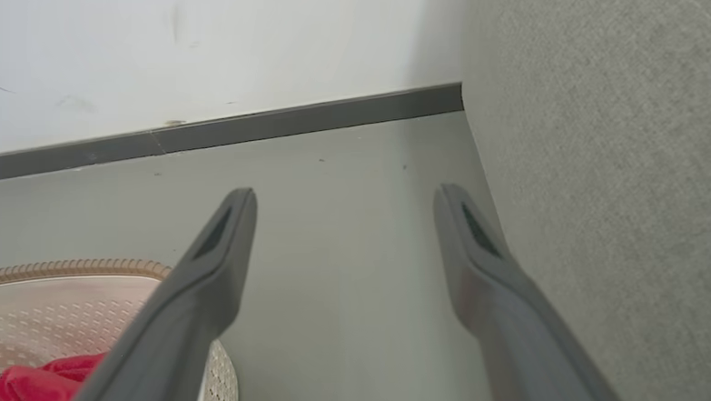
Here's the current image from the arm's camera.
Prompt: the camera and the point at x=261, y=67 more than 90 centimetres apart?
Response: No.

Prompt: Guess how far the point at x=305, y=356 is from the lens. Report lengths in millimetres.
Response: 428 millimetres.

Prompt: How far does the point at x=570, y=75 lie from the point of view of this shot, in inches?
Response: 8 inches.

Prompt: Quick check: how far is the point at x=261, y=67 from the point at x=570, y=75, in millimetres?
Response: 371 millimetres.

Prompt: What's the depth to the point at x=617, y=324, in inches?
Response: 7 inches.

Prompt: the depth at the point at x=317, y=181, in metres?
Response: 0.54 metres.

